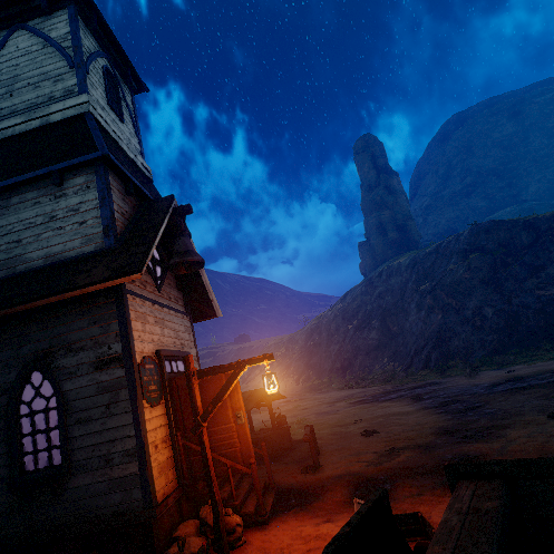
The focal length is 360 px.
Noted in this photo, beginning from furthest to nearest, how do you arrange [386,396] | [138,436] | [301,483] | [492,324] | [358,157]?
1. [358,157]
2. [492,324]
3. [386,396]
4. [301,483]
5. [138,436]

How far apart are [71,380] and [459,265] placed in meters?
35.9

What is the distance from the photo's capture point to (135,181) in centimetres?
867

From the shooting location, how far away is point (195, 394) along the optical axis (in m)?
6.24

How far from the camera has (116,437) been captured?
6.23 meters

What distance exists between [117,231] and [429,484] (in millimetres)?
8131

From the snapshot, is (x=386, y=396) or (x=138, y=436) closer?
(x=138, y=436)

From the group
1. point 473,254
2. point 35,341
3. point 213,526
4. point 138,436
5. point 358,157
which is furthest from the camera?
point 358,157

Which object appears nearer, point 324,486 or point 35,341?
point 35,341

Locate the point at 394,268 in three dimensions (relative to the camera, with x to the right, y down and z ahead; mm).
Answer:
(15875, -1147, 49517)

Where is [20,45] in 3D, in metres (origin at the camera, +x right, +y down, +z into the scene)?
(-6.73, -6.06, 9.31)

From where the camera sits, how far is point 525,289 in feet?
90.7

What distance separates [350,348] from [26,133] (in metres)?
39.7

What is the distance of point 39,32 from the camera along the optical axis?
9273 mm

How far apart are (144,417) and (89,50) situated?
979cm

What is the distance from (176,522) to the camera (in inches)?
267

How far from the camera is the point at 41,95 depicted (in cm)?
885

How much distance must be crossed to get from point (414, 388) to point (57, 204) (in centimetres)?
2045

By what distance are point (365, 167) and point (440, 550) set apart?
73.8 m

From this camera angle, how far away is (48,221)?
24.6 feet

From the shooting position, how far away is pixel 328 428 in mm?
14933

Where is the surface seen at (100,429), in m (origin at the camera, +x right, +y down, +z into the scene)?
(-3.23, 2.80, 6.29)

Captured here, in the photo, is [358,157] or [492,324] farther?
[358,157]
